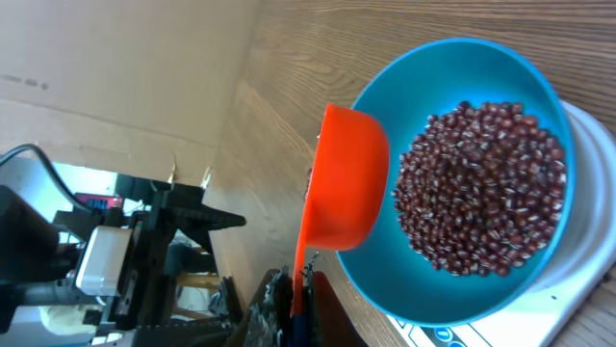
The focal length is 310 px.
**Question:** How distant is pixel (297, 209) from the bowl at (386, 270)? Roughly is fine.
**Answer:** 28 cm

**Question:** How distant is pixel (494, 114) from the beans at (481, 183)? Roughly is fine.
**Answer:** 5 cm

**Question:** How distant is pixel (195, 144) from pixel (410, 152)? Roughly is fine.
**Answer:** 82 cm

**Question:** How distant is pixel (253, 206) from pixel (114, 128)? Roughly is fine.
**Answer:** 51 cm

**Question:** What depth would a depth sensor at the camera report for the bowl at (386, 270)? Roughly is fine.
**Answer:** 23 cm

